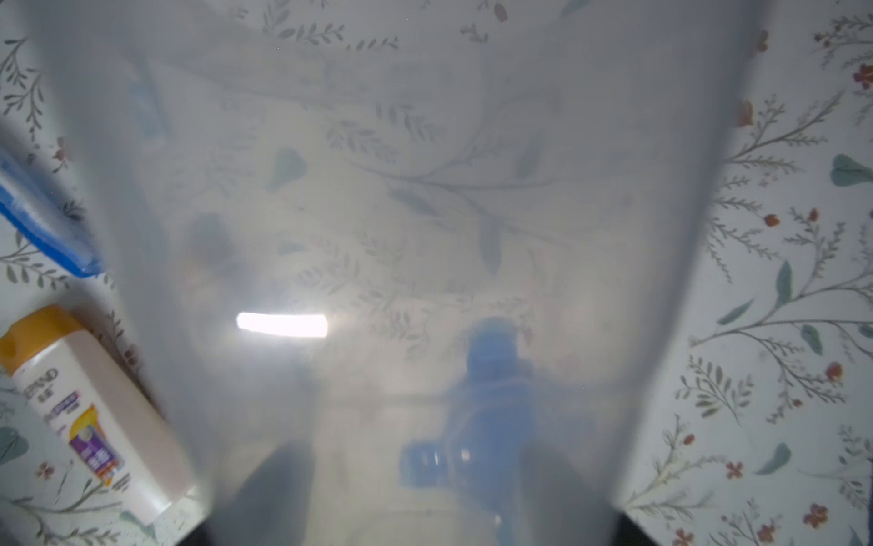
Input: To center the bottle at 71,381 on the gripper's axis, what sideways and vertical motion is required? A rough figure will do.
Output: left 19 cm, then down 4 cm
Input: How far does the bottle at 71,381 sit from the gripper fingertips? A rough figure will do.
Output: ~21 cm
